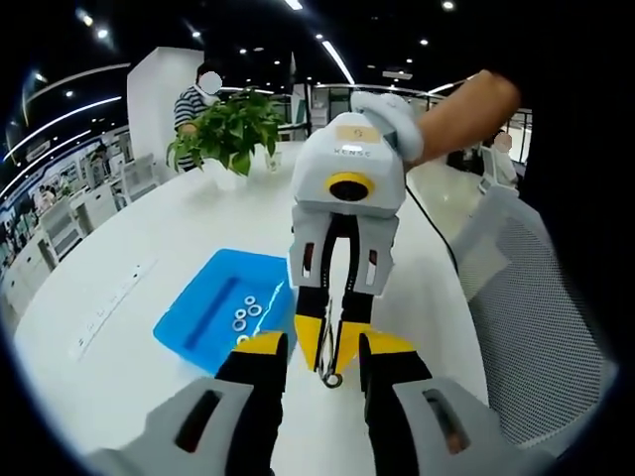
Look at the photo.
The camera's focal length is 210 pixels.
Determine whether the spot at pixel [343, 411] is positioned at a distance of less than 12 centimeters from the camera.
no
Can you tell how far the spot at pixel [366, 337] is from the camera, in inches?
3.9 inches
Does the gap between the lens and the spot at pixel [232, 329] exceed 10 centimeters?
yes
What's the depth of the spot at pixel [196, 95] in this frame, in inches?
39.3 inches
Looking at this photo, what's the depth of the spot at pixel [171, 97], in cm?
198.8 centimeters
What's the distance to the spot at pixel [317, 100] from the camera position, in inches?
206.5 inches
